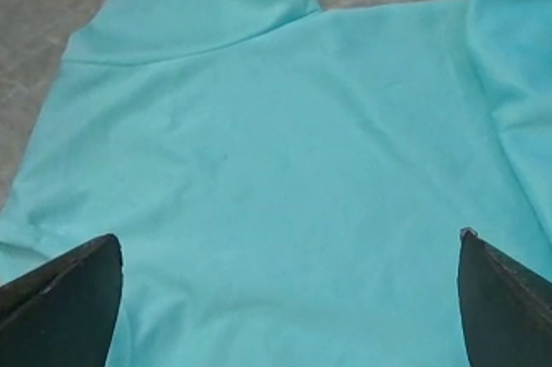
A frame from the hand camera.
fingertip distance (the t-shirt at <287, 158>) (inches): 10.1
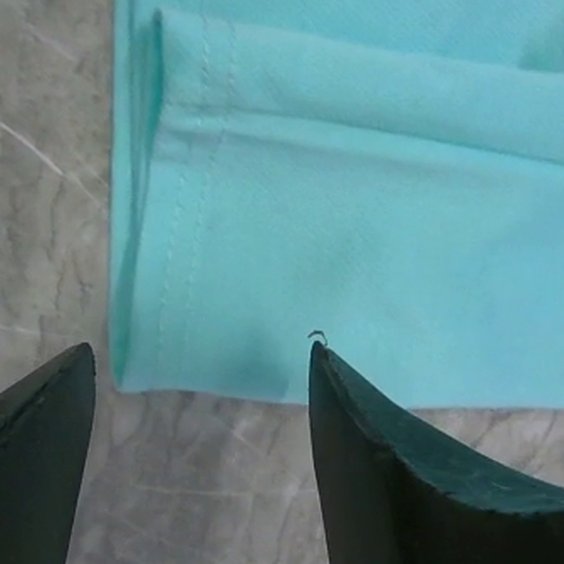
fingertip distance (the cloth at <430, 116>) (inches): 3.5
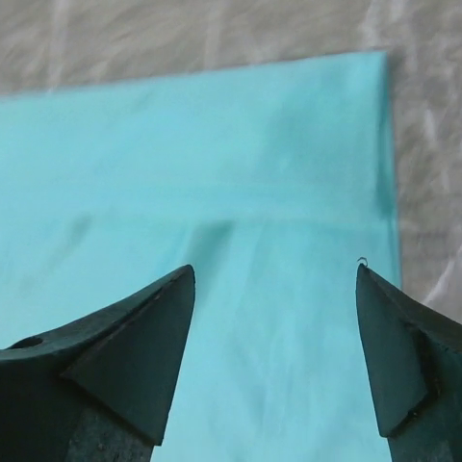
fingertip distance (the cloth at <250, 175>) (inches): 4.3
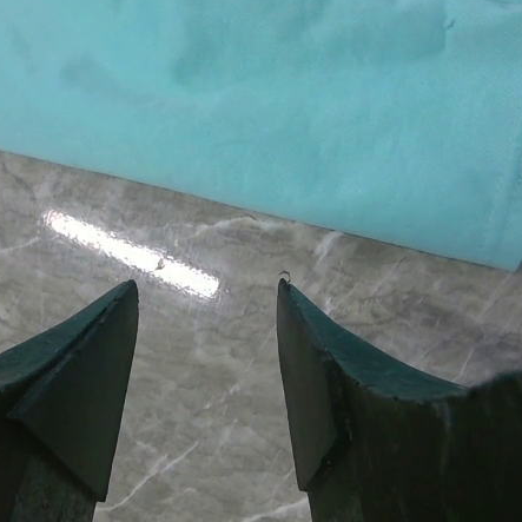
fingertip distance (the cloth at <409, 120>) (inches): 4.8
